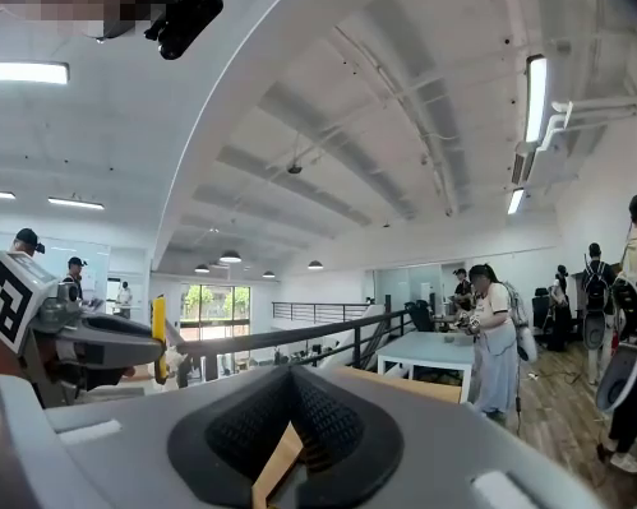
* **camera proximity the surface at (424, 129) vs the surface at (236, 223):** the surface at (424, 129)
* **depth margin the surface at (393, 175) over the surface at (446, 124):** 1.55m
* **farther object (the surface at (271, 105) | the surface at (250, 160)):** the surface at (250, 160)
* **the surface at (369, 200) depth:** 5.06m
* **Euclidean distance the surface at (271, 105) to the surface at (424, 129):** 2.13m
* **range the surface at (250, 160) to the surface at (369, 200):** 3.15m
